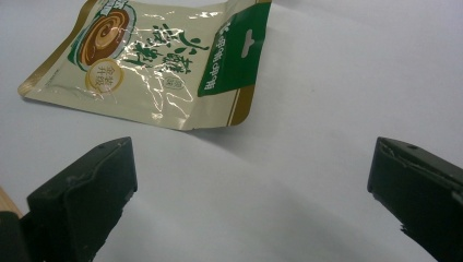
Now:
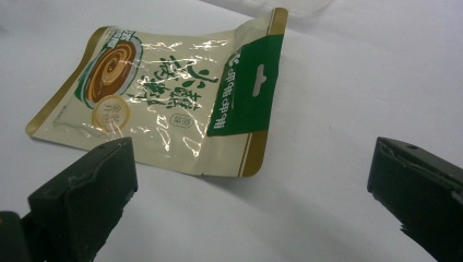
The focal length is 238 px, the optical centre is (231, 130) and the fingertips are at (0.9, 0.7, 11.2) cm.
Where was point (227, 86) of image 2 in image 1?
[217, 52]
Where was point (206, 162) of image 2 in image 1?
[197, 118]
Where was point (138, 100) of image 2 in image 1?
[131, 64]
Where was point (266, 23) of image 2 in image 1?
out of view
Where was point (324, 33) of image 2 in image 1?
[310, 8]
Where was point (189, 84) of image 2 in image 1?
[181, 51]
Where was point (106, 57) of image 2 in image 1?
[99, 23]
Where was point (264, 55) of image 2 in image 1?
[253, 21]
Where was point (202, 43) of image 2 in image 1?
[194, 14]
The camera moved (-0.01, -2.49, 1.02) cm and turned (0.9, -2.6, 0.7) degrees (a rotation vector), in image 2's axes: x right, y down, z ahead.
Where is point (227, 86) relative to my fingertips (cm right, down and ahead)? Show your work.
Match in image 1: (217, 52)
Lens distortion: small
Corrected for the turn = (217, 52) rotated by (-0.9, 2.6, -0.7) degrees = (227, 56)
Shift in y = 56 - 86 = -30 px
Pixels from centre = 56 - 130 = -74 px
Depth = (focal length × move down - pixels from centre × move ahead) / shift = (238 × (-2.49) - (-74) × 1.02) / (-30) = (-592.62 - (-75.48)) / (-30) = -517.14 / (-30) = 17.2 cm
Right of the camera = (x - centre x) × depth / focal length = (227 - 231) × 17.2 / 238 = -0.3 cm
Down from the camera = (y - centre y) × depth / focal length = (86 - 130) × 17.2 / 238 = -3.2 cm
From the fingertips = (right, down, depth) - fingertips = (-0.3, -3.2, 17.2) - (0.9, 0.7, 11.2) = (-1.2, -3.9, 6.0) cm
If I closed now, would that point be between the fingertips? no
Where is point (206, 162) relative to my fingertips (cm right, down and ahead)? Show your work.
Match in image 1: (197, 118)
Lens distortion: small
Corrected for the turn = (197, 118) rotated by (-0.9, 2.6, -0.7) degrees = (208, 122)
Shift in y = 122 - 162 = -40 px
Pixels from centre = 122 - 130 = -8 px
Depth = (focal length × move down - pixels from centre × move ahead) / shift = (238 × (-2.49) - (-8) × 1.02) / (-40) = (-592.62 - (-8.16)) / (-40) = -584.46 / (-40) = 14.6 cm
Right of the camera = (x - centre x) × depth / focal length = (206 - 231) × 14.6 / 238 = -1.5 cm
Down from the camera = (y - centre y) × depth / focal length = (162 - 130) × 14.6 / 238 = 2.0 cm
From the fingertips = (right, down, depth) - fingertips = (-1.5, 2.0, 14.6) - (0.9, 0.7, 11.2) = (-2.4, 1.3, 3.4) cm
If I closed now, would that point be between the fingertips? no
